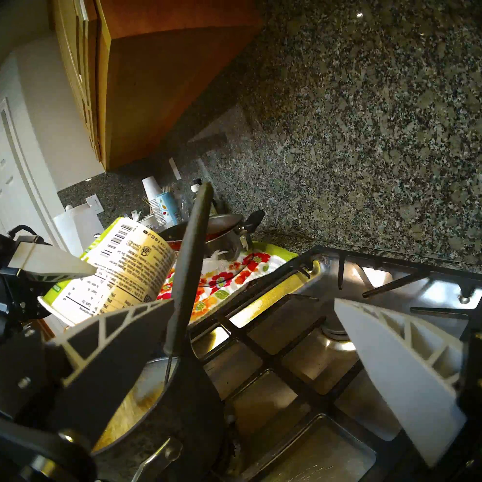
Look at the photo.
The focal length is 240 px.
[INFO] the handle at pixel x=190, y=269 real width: 1.8 cm
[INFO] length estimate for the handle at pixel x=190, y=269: 12.3 cm
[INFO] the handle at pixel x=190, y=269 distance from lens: 15.6 cm
